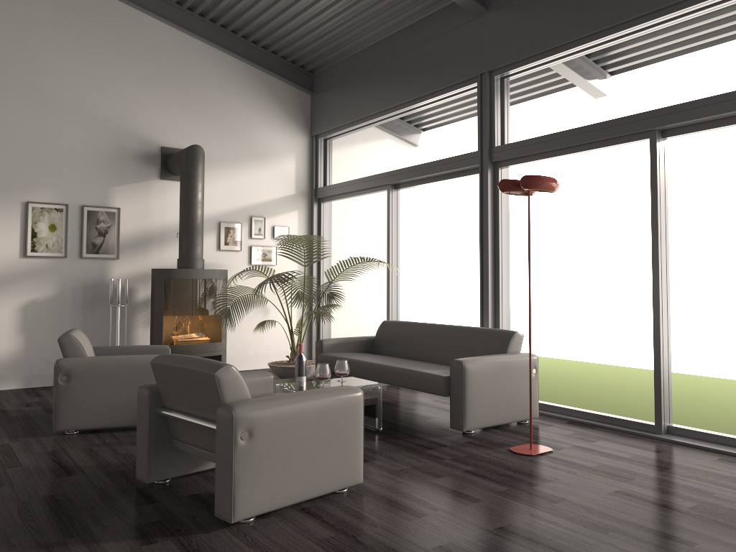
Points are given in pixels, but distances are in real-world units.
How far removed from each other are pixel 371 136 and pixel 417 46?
2519 millimetres

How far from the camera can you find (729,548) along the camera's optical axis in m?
2.63

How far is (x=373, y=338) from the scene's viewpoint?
21.4ft

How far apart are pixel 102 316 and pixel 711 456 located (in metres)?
5.92

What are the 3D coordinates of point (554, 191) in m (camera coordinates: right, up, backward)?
(1.23, 0.39, -4.20)

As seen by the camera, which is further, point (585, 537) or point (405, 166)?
point (405, 166)

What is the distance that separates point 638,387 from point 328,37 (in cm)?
525

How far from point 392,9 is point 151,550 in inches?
225

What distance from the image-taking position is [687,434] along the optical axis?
447 cm

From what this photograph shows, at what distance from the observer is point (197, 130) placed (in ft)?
25.3

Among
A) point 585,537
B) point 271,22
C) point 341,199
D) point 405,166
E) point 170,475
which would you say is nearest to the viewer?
point 585,537

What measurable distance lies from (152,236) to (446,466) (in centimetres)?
485

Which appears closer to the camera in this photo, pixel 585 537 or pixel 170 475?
pixel 585 537

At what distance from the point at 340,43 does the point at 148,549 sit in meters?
6.28

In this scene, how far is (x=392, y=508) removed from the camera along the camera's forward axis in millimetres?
3089

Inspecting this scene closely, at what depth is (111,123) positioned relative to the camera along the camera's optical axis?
7135 mm

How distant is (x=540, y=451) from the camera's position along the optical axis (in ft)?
13.5

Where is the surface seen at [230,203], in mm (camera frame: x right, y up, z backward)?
(-1712, 592, -7921)

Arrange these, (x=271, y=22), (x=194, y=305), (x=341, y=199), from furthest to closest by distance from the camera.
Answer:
1. (x=341, y=199)
2. (x=271, y=22)
3. (x=194, y=305)

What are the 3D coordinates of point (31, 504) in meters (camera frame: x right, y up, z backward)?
(-1.65, -1.24, -3.12)

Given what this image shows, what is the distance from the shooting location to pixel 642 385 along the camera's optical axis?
6861mm

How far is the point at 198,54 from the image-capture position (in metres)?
7.75

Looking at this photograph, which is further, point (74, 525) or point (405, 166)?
point (405, 166)
